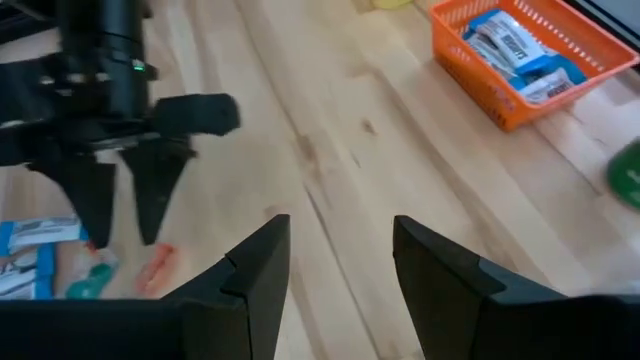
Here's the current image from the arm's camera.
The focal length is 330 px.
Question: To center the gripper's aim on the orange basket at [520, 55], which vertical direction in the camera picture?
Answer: up

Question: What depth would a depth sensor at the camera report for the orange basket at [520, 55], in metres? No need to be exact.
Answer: 0.31

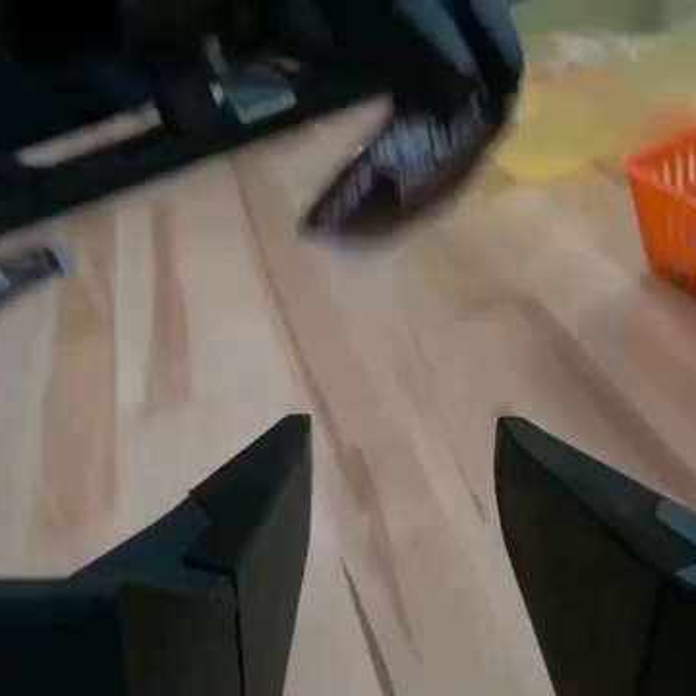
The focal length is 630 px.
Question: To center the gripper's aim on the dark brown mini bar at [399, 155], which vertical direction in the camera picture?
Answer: up

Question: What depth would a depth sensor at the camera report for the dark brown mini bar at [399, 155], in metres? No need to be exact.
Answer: 0.13

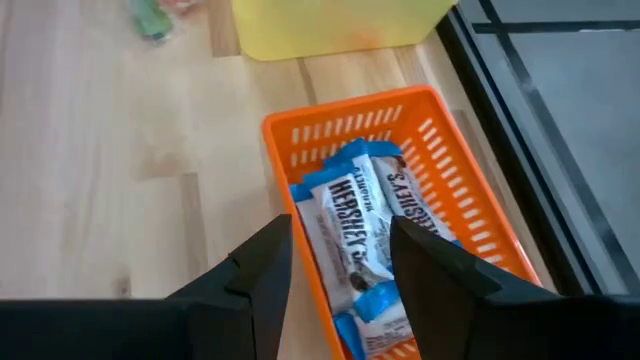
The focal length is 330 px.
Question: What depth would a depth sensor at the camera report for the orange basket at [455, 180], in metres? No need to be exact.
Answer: 0.20

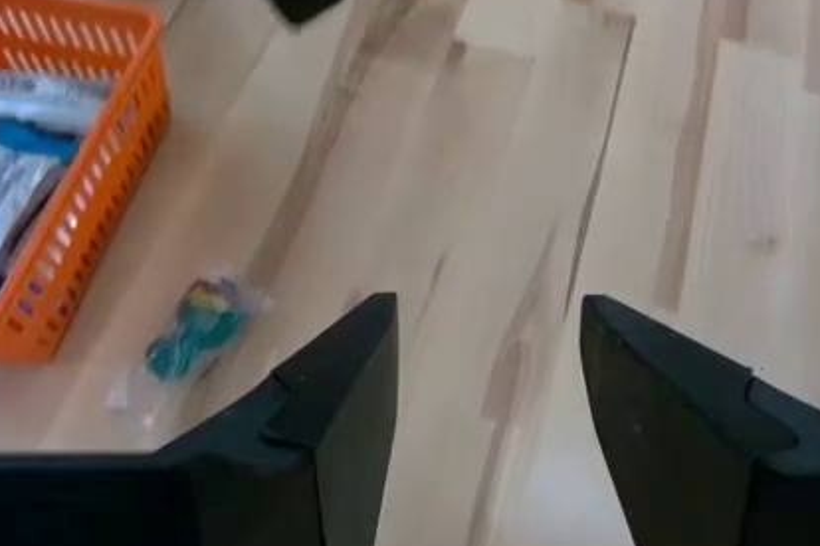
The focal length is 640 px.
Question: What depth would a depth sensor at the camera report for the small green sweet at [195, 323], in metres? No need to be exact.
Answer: 0.25

